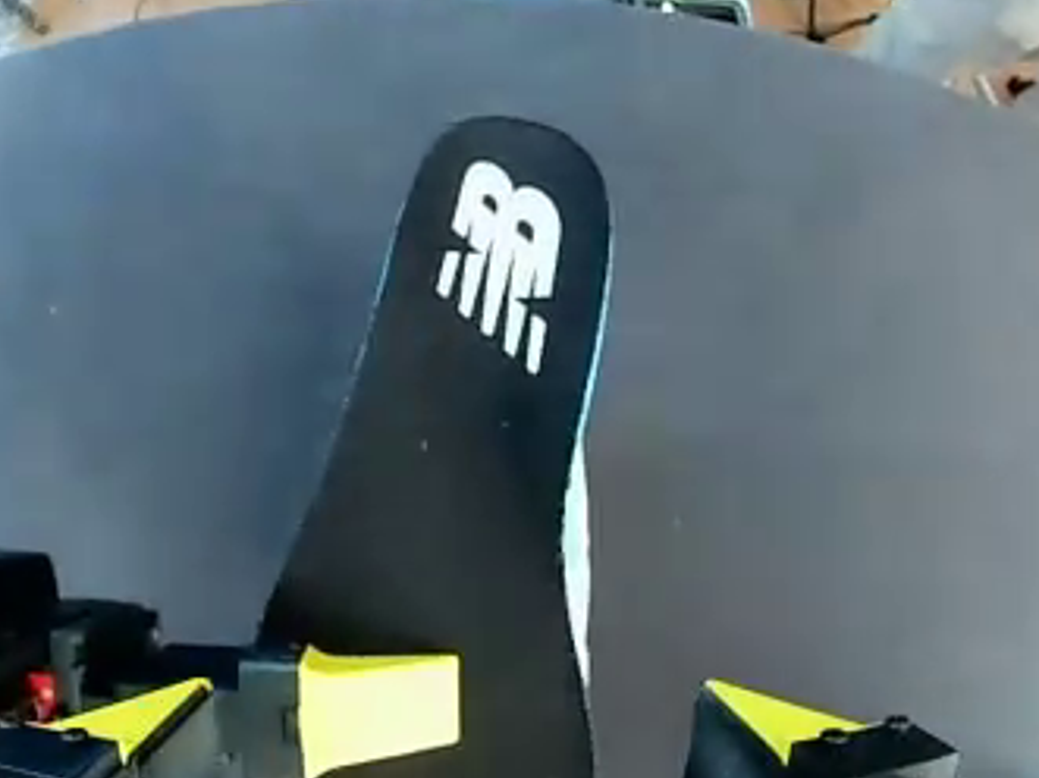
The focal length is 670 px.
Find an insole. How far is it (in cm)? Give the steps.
Position in the image: (513, 757)
Opposite edges: (287, 564), (563, 572)
Size in pixels = √((563 − 287)² + (572 − 564)²) = 276 px
True size ≈ 6.5 cm
Depth = focal length × true size ÷ size in pixels = 670 × 6.5 ÷ 276 = 15.8 cm
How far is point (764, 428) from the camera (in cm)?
39.0
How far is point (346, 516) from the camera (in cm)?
15.4
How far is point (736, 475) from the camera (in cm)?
38.9
